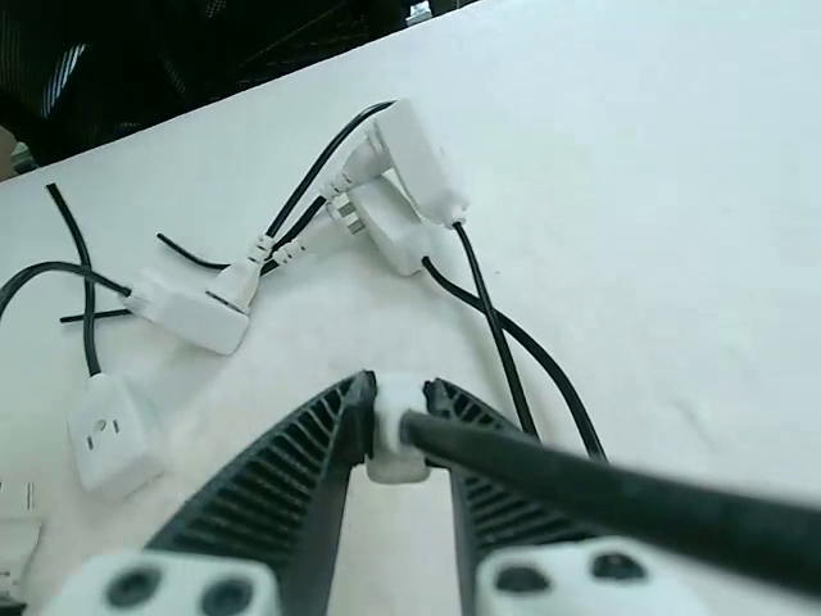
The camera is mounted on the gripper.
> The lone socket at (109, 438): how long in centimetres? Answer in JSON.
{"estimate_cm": 5.3}
